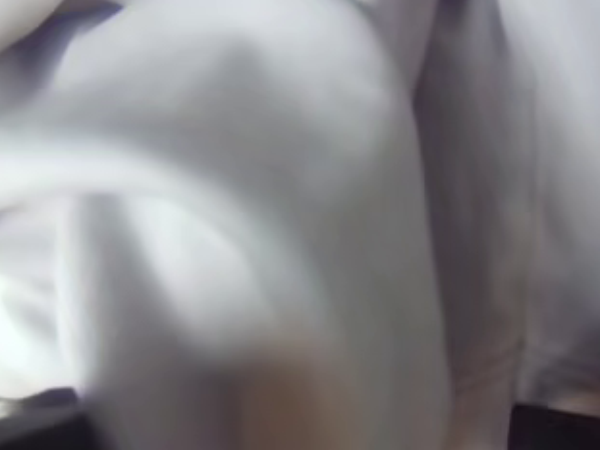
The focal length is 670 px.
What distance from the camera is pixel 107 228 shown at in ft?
0.291

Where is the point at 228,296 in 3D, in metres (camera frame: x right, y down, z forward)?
(-0.009, 0.009, 0.087)

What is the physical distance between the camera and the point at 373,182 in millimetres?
90

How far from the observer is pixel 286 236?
8.4 centimetres

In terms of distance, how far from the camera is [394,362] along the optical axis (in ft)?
0.303

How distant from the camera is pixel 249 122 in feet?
0.295

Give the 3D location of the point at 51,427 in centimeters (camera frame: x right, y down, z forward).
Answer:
(-3.3, 2.6, 8.0)

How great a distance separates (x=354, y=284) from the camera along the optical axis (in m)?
0.088

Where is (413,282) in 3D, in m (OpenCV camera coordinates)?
(0.016, 0.008, 0.094)

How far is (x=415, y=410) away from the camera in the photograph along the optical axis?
0.095 meters

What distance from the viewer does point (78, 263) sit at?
0.288ft

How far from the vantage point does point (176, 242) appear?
0.287 ft
